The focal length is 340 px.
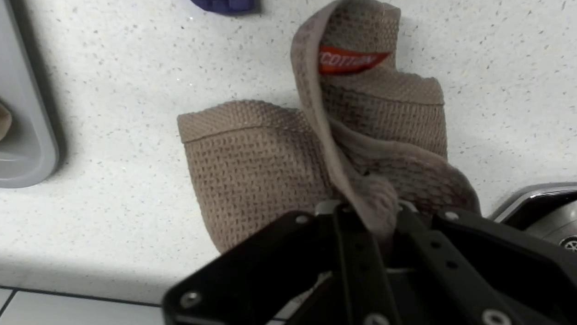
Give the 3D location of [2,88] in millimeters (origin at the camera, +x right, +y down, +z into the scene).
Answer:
(-214, -55, 253)

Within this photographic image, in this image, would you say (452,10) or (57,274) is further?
(57,274)

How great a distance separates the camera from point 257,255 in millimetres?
101

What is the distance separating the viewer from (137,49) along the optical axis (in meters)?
0.24

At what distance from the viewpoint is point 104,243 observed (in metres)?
0.38

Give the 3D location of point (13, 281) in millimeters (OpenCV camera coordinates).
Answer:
(-342, 148, 424)

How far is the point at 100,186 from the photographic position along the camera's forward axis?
0.32 m

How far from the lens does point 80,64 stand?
24.6cm

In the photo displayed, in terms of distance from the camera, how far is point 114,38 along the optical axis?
23.5 centimetres

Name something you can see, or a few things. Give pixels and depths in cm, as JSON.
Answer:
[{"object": "brown cloth", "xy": [252, 167], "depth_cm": 16.1}]

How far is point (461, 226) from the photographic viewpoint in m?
0.11

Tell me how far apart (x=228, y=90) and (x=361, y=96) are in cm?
12.9

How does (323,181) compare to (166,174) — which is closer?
(323,181)

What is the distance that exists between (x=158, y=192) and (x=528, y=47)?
0.33 meters

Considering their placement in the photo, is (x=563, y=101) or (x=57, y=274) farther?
(x=57, y=274)

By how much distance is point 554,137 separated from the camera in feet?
0.97

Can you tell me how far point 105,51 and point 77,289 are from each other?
0.34m

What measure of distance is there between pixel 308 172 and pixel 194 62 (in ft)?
0.47
